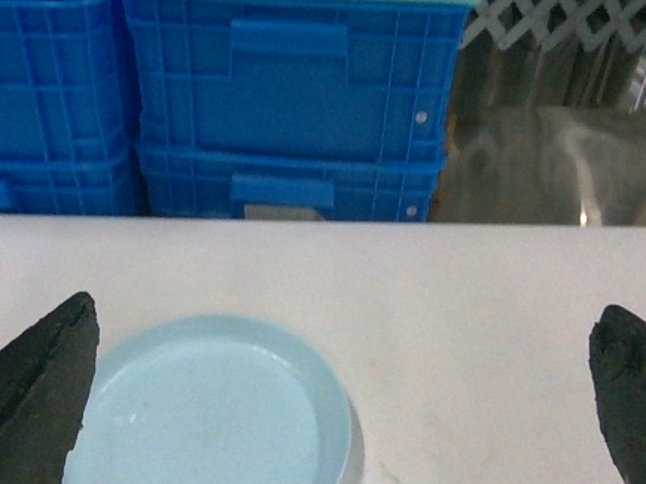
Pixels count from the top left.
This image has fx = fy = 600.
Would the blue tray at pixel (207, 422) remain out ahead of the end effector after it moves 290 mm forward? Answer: No.
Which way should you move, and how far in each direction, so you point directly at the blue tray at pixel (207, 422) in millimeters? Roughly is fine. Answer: Left: 66 mm and down: 258 mm.
